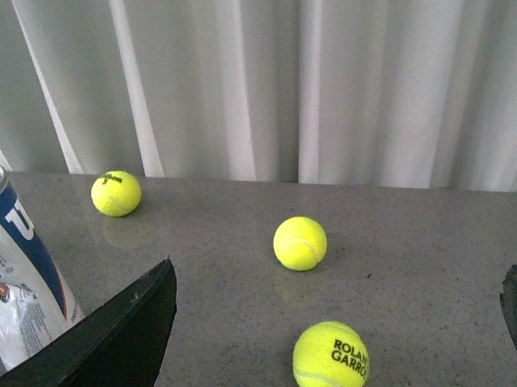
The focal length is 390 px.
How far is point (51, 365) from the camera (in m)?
0.065
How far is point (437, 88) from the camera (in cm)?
59.6
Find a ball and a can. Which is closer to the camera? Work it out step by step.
Ball: pixel (332, 362), depth ≈ 32.6 cm
Can: pixel (32, 308), depth ≈ 28.6 cm
Depths: 28.6 < 32.6
Closer: can
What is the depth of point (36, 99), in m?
0.669
